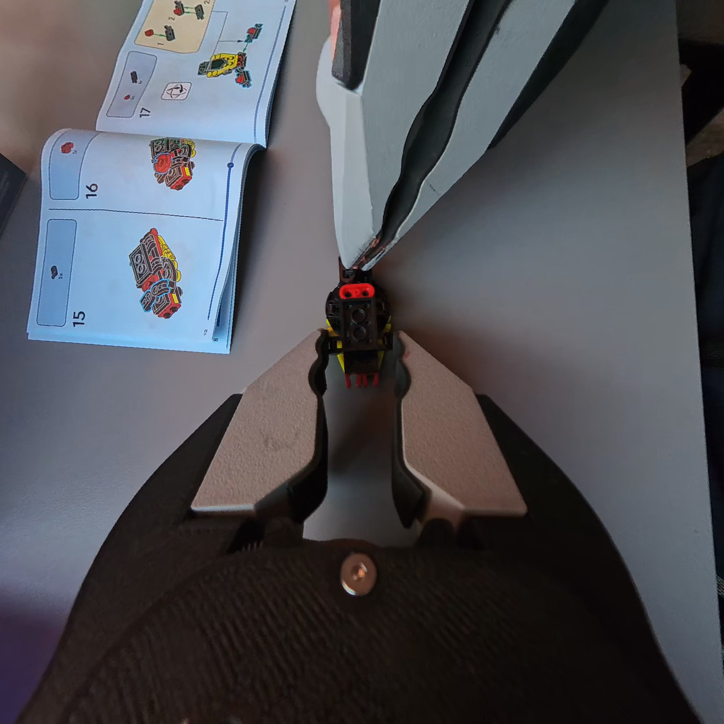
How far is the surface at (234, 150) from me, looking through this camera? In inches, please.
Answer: approximately 6.3 in
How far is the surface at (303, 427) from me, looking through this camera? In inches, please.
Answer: approximately 3.2 in
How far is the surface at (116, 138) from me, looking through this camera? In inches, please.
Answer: approximately 6.3 in
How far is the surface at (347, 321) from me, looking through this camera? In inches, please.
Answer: approximately 5.3 in
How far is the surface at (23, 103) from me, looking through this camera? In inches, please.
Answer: approximately 7.5 in
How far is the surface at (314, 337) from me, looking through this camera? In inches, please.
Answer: approximately 4.8 in
